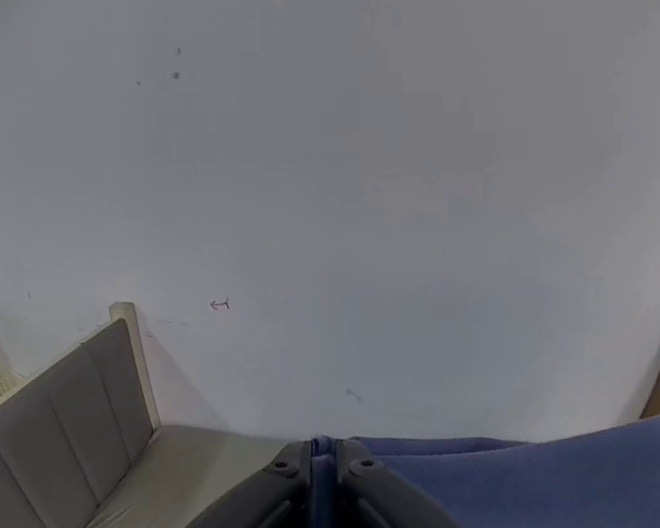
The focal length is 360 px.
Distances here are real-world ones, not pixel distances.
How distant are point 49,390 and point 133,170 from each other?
53.9 centimetres

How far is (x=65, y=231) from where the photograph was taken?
84.4cm

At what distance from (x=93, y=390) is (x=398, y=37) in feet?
3.304

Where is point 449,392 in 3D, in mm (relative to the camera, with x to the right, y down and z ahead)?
(301, 315, 834)

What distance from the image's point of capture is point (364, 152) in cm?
72.4

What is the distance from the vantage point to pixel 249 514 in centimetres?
6.7

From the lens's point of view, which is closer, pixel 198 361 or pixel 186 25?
pixel 186 25

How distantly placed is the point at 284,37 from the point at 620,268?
935 mm

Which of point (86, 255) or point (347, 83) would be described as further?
point (86, 255)

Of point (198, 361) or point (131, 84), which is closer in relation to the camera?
point (131, 84)

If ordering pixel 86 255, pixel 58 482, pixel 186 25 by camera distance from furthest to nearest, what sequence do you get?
pixel 86 255
pixel 186 25
pixel 58 482

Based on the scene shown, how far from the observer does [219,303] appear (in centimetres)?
84.4

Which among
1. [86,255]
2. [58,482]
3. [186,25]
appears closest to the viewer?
[58,482]

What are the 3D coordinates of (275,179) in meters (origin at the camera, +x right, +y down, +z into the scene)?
(-0.116, -0.181, 0.756)

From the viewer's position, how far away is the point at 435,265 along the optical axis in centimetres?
76.3

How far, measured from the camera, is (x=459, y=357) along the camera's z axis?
2.655ft

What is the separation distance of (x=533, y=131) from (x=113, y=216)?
1.004m

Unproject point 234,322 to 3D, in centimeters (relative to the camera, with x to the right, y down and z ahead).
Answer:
(-23.3, 14.2, 85.3)

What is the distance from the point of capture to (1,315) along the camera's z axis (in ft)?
3.153

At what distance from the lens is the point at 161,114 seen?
0.742 meters

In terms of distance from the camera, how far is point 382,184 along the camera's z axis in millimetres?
735

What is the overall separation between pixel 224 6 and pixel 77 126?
0.486m

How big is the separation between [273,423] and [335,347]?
0.302m
